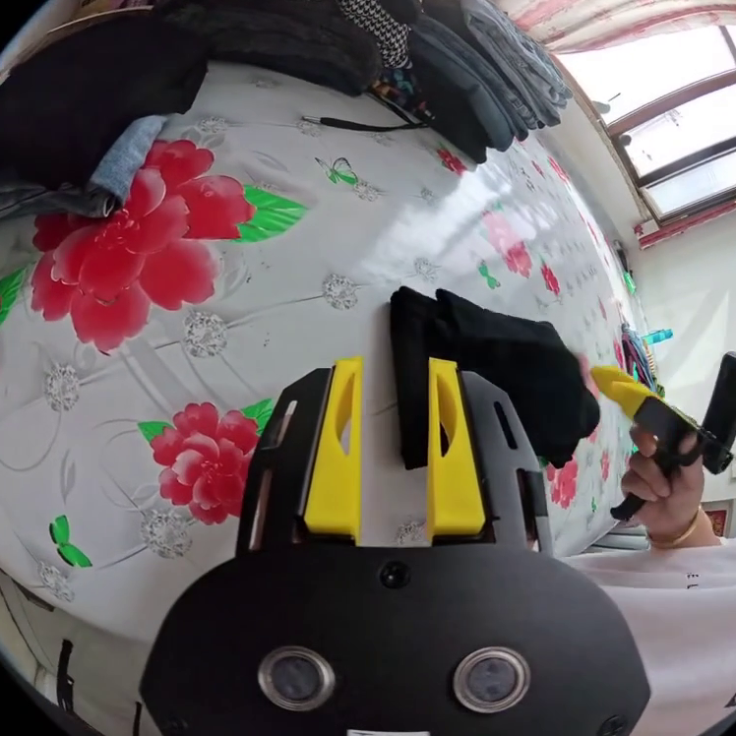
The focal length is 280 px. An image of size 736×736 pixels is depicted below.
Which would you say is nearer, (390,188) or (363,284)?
(363,284)

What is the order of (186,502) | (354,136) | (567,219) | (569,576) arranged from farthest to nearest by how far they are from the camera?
(567,219) → (354,136) → (186,502) → (569,576)

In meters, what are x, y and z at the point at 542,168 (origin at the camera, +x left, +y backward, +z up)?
(-0.699, -0.812, 0.826)

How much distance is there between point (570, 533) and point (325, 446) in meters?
0.538

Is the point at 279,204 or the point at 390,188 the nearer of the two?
the point at 279,204

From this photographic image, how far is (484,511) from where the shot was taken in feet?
0.204

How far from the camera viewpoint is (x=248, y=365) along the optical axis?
0.629 ft

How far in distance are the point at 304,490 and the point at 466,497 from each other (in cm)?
4.3

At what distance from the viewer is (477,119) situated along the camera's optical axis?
36.6cm

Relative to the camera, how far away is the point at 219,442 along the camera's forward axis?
172mm

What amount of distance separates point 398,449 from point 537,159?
4.294 ft

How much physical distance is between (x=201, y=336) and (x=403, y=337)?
6.62 inches

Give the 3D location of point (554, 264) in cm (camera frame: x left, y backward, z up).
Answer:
(-44.8, -54.6, 25.3)

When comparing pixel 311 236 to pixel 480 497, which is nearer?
pixel 480 497

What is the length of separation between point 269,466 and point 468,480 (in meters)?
0.057

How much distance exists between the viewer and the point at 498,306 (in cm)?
36.5

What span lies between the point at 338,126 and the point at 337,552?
1.403 feet

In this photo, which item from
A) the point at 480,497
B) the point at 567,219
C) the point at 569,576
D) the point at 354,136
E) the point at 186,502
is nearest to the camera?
the point at 569,576

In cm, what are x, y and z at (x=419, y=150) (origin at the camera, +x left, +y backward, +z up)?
(-7.6, -36.6, 35.8)

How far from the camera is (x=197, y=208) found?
0.610 feet

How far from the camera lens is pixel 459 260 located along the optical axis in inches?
13.39

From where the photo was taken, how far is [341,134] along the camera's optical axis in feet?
0.937

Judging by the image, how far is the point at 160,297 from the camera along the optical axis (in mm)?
166
